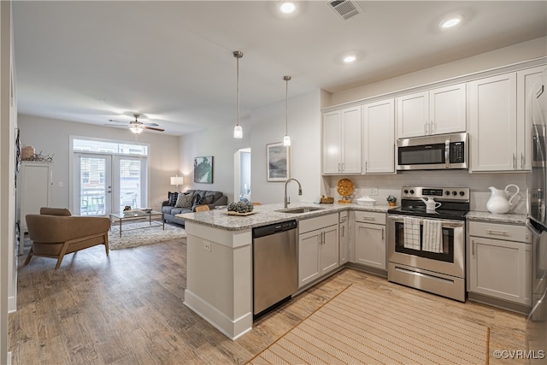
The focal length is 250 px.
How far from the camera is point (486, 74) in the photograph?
8.93 ft

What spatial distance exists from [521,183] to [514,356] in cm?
186

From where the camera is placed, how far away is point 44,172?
4371mm

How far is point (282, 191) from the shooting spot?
463 cm

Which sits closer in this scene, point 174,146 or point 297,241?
point 297,241

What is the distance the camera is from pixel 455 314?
2.37 metres

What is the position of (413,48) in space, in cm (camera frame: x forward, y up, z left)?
(283, 155, -161)

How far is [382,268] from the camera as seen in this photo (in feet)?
10.5

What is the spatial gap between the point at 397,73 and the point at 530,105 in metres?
2.13

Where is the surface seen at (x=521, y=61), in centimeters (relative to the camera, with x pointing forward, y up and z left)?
(264, 131, -267)

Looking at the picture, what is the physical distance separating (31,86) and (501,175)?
22.7ft

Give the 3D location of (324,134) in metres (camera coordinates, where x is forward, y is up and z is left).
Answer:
(4.09, 0.80, -0.85)

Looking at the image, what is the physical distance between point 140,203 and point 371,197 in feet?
23.5

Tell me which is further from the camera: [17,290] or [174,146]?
[174,146]

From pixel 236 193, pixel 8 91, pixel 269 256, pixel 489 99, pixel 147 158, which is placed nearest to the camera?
pixel 8 91

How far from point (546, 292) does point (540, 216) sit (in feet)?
1.31

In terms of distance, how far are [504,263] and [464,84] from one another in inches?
78.6

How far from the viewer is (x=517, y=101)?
2.56m

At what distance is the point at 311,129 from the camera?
418cm

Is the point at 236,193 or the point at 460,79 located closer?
the point at 460,79

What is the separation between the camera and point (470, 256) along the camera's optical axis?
8.48ft

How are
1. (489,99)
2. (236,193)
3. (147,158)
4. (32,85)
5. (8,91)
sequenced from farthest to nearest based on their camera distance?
1. (147,158)
2. (236,193)
3. (32,85)
4. (489,99)
5. (8,91)

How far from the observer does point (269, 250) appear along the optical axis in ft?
7.54
